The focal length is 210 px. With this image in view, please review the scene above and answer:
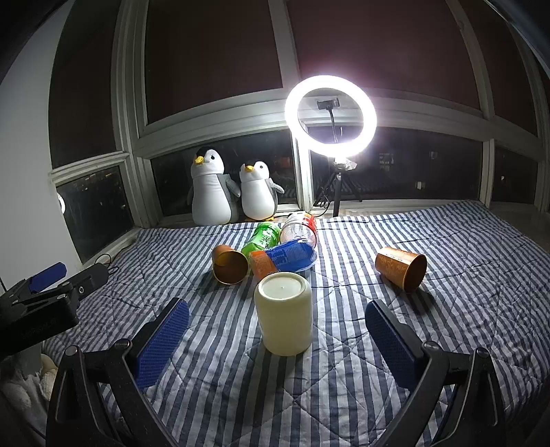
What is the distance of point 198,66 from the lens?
58.1 cm

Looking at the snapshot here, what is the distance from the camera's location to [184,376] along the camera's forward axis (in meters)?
0.229

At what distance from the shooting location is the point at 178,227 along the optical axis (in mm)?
834

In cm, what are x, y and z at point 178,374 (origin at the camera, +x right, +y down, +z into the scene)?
(-13.8, 19.3, 23.0)

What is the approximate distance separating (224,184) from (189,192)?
0.524ft

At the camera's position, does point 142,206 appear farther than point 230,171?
Yes

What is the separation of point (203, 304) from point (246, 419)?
0.238m

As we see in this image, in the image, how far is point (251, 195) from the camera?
707 mm

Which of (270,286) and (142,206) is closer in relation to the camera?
(270,286)

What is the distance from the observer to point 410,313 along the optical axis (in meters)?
0.276

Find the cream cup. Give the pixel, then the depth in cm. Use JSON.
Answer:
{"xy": [284, 313], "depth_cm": 22.9}

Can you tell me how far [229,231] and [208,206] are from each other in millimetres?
127

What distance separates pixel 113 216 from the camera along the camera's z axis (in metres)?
0.723

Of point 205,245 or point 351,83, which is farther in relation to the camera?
point 205,245

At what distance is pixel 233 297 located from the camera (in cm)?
38.2

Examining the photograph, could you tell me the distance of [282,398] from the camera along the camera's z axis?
198 millimetres

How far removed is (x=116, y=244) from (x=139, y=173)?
0.334 metres

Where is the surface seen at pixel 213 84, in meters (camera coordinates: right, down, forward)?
(-0.232, -0.571, 0.614)

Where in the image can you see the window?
(252, 150)
